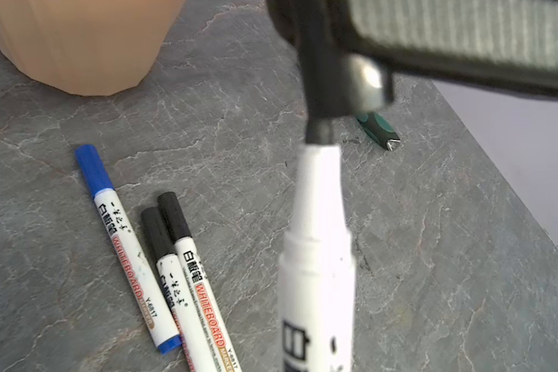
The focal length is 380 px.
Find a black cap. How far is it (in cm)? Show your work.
Pixel: (169, 202)
Edge pixels: (164, 192), (182, 237)
Apparent span = √((182 − 164)² + (237 − 192)²) = 48 px
Real span ≈ 3.2 cm
Distance from the camera = focal length × real span / apparent span = 380 × 3.2 / 48 = 25.3 cm
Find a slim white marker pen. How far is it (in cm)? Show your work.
Pixel: (117, 222)
Edge pixels: (84, 145), (171, 350)
Apparent span = √((171 − 84)² + (350 − 145)²) = 223 px
Real span ≈ 13.7 cm
Distance from the camera = focal length × real span / apparent span = 380 × 13.7 / 223 = 23.3 cm
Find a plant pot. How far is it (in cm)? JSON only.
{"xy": [79, 3], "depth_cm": 20.9}
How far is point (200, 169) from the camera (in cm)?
30.4
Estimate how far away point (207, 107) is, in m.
0.340
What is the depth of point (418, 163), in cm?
47.2
